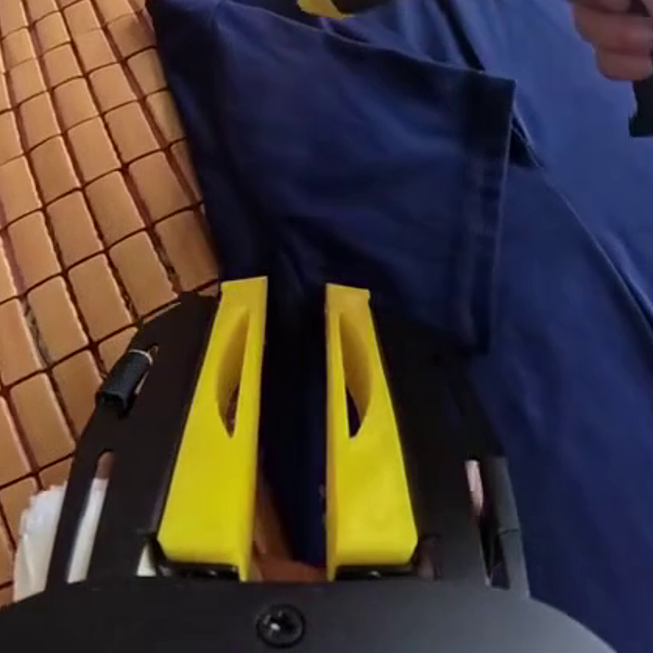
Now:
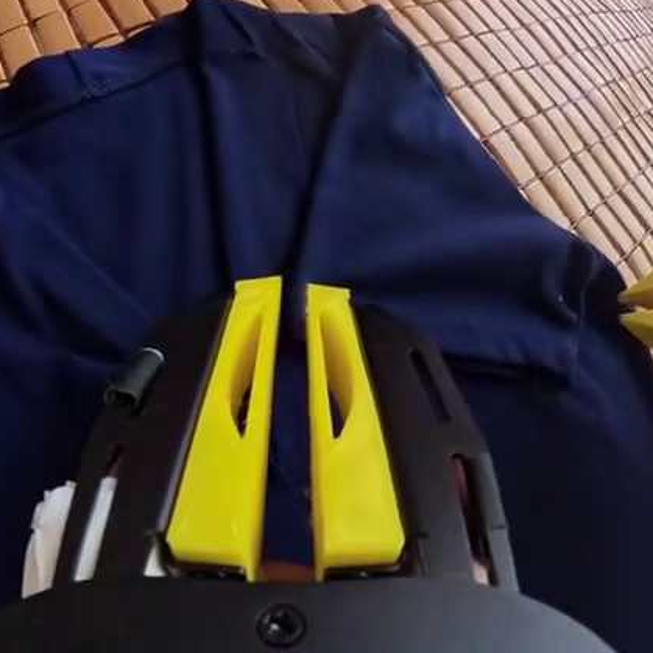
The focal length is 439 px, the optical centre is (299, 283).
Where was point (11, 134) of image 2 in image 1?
out of view
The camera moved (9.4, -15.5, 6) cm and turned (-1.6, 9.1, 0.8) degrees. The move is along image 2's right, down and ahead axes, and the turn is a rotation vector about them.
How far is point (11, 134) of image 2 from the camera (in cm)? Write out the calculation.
In image 1: out of view, so can't triangulate
Depth ≈ 17.9 cm
